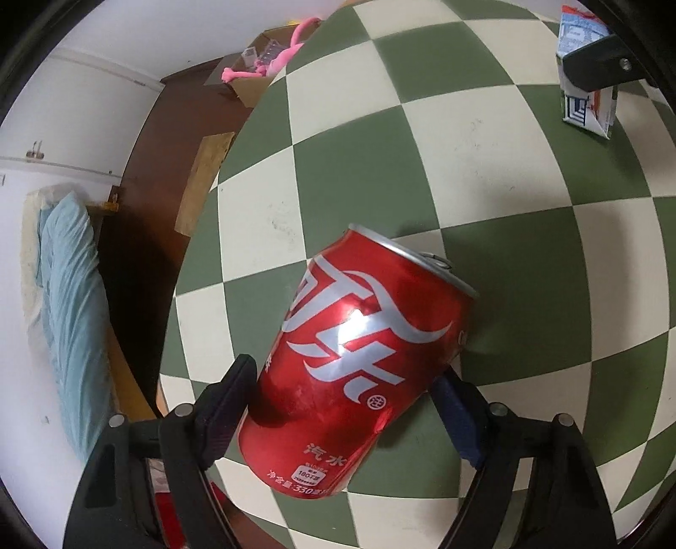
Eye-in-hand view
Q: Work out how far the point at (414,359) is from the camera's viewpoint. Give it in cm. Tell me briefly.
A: About 6.9 cm.
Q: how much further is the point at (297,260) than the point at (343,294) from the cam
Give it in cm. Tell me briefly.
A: It's 8.1 cm farther away.
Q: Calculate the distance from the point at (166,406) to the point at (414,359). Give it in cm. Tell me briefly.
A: Close to 31.2 cm.
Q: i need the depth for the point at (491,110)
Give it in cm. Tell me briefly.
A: Approximately 10.2 cm.
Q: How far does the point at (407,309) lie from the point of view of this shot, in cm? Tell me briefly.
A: Somewhere near 6.7 cm.
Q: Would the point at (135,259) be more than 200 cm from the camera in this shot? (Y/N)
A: N.
